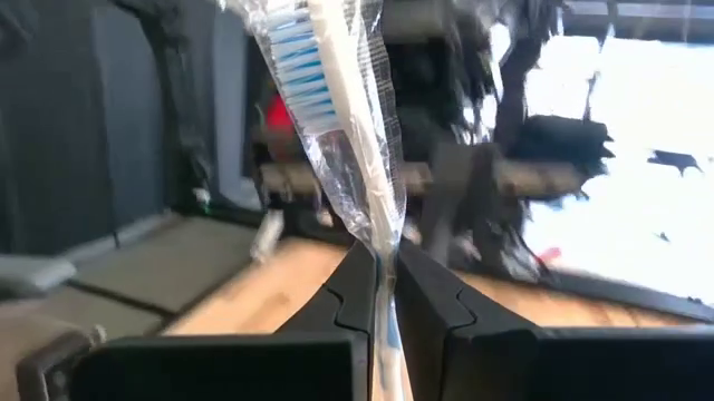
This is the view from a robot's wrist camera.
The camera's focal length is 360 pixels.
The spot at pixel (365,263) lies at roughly 9 cm from the camera.
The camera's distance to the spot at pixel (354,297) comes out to 7 cm.
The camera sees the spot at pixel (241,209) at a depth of 76 cm.
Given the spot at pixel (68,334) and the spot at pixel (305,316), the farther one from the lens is the spot at pixel (68,334).
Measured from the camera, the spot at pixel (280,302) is 49 cm away.
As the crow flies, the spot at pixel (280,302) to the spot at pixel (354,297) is 45 cm.
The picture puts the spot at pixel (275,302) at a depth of 49 cm.
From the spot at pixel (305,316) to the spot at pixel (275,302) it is 45 cm.
